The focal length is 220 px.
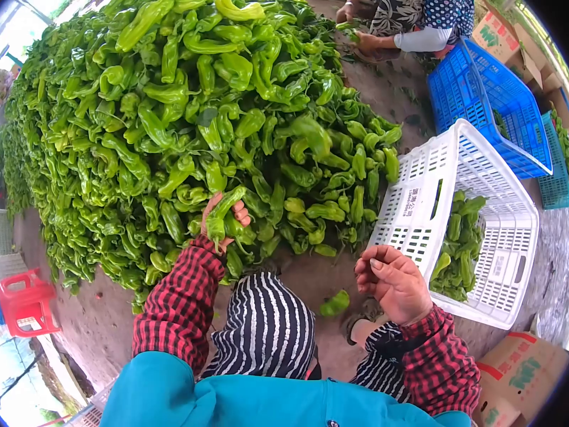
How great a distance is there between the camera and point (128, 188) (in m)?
0.50

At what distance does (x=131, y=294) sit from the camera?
685 mm

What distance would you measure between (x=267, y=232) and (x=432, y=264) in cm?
45.6

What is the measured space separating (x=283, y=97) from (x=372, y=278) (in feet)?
1.47

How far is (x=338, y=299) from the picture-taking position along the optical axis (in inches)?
24.81

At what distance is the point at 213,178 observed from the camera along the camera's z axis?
52.9 cm

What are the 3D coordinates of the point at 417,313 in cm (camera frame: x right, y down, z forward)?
(17.2, 12.5, 22.0)

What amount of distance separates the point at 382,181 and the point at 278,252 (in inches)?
15.54

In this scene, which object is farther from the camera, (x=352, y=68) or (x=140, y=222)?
(x=352, y=68)

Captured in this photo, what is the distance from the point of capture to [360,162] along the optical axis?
58.9cm

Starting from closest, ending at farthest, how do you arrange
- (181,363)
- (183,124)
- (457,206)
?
(181,363) → (183,124) → (457,206)

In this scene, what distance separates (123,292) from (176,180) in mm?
596

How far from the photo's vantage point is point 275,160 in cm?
68.1

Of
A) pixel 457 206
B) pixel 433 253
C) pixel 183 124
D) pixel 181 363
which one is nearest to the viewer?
pixel 181 363

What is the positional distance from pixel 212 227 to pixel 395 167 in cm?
54.2

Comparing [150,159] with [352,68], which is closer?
[150,159]

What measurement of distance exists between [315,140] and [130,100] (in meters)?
0.45

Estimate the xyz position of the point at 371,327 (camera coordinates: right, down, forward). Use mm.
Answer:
(236, 298, 492)

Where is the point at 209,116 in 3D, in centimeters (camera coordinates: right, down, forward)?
(-16.2, -21.7, 43.2)

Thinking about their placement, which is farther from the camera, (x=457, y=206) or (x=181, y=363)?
(x=457, y=206)

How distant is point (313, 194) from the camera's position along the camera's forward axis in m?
0.66

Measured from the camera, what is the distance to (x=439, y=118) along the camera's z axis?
0.64 meters

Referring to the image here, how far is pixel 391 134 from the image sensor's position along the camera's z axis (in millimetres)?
615
